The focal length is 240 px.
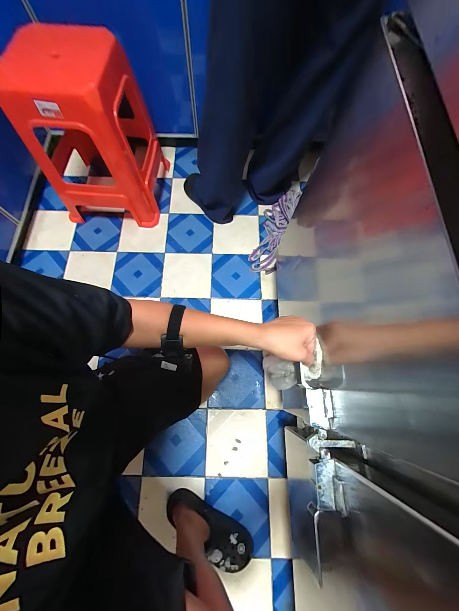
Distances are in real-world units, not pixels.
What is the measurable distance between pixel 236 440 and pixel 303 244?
31.77 inches

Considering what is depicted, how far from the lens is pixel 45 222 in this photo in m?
1.065

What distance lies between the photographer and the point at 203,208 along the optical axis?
1038 millimetres

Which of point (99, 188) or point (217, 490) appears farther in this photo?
point (99, 188)

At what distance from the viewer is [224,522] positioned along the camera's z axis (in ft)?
2.301

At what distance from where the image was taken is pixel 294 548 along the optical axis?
724 mm

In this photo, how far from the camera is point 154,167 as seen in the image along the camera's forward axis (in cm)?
109.0

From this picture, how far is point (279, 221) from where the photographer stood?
104.7 cm

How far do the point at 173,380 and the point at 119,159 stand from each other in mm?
778

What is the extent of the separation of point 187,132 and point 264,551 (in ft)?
5.297

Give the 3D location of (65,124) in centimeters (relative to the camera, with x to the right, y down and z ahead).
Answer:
(-47.7, -52.6, 67.7)

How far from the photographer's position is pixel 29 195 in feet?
3.426

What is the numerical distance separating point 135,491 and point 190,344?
2.292ft

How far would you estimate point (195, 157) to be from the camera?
3.696ft

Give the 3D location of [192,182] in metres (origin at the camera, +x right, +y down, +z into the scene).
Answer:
(-0.178, -0.581, 1.115)

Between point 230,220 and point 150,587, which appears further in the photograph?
point 230,220

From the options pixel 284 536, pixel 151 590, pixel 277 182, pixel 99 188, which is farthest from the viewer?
pixel 277 182

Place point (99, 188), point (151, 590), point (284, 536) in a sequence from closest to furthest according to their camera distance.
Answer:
point (151, 590) → point (284, 536) → point (99, 188)

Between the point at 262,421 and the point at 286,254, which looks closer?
the point at 262,421

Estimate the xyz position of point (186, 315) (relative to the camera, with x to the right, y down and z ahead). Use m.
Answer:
(-0.074, 0.018, 0.399)

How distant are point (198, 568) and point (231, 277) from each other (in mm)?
811

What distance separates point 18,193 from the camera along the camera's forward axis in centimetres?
102.7

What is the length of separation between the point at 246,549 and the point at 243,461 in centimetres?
21.0
